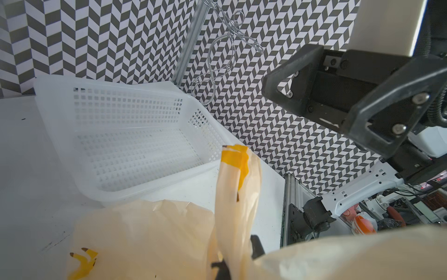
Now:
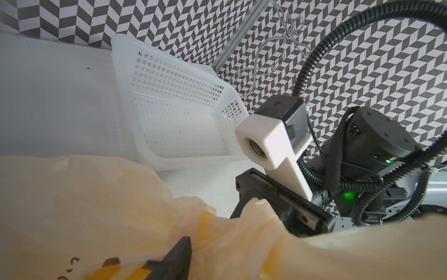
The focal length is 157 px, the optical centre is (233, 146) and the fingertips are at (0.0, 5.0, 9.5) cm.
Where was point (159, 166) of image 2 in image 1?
[118, 199]
